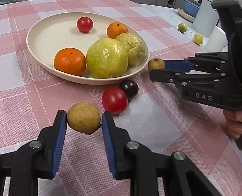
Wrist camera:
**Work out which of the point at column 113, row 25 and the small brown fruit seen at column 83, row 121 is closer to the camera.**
the small brown fruit seen at column 83, row 121

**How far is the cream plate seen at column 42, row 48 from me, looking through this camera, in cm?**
21 centimetres

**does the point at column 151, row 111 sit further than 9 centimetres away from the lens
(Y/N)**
Y

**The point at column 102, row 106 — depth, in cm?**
18 centimetres

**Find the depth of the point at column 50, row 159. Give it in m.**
0.07 metres

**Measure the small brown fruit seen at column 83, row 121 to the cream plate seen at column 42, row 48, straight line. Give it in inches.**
7 inches

